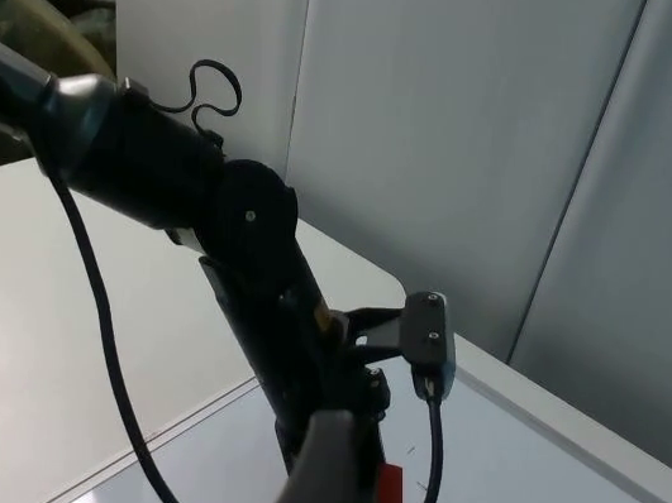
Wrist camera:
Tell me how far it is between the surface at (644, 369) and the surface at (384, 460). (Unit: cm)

Around 37.9 cm, point to point.

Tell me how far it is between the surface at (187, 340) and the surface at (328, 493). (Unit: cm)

Around 70.1 cm, point to point.

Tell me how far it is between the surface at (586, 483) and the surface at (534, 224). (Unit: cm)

Around 26.4 cm, point to point.

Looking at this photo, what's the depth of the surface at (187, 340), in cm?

The depth is 77.2 cm.

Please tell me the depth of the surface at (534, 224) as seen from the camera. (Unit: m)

Looks like 0.814 m.

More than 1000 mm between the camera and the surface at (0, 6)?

Yes.

